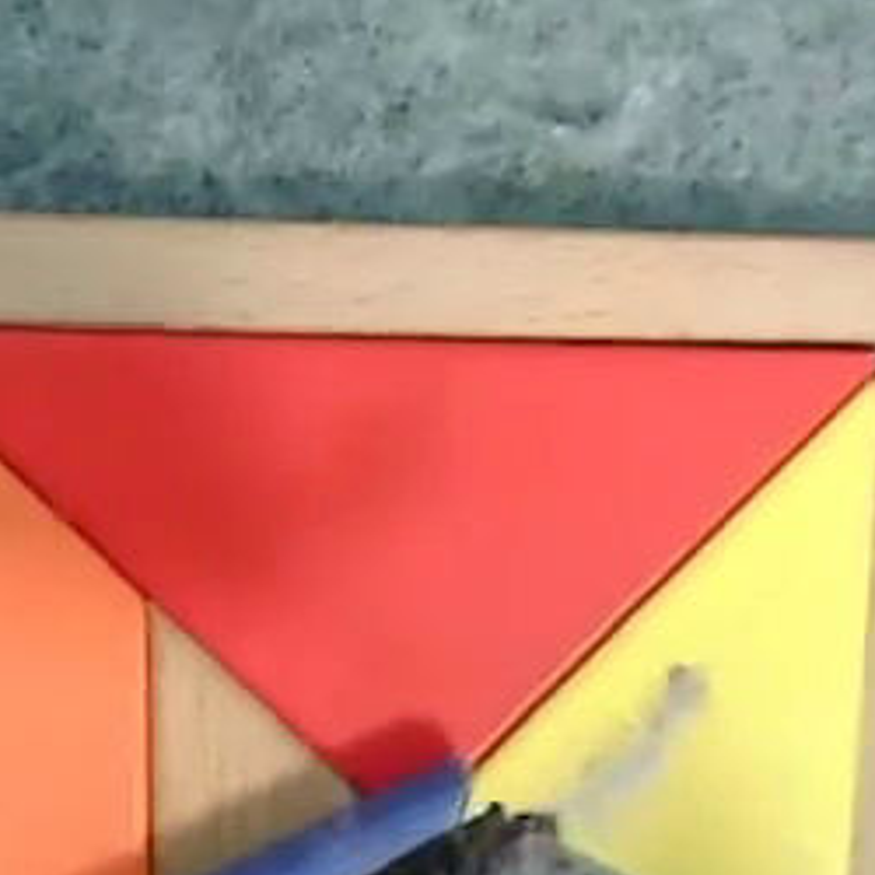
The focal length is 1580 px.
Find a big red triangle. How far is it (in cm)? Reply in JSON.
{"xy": [390, 526], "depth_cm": 15.3}
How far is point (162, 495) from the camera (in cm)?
14.8
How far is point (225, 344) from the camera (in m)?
0.15
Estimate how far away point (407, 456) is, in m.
0.15
